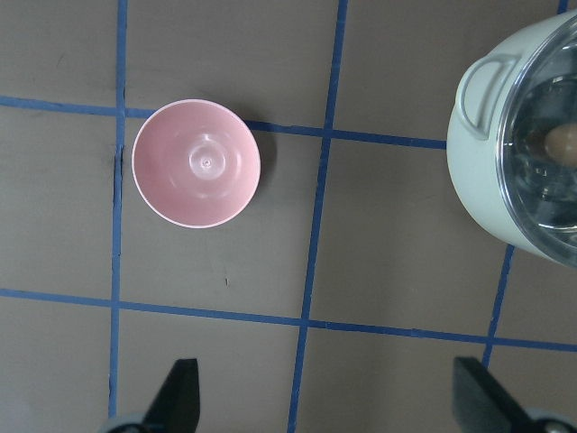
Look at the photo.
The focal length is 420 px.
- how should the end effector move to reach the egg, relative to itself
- right by 26.3 centimeters, up by 11.1 centimeters, forward by 27.4 centimeters
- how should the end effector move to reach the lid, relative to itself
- right by 24.4 centimeters, up by 11.8 centimeters, forward by 28.5 centimeters
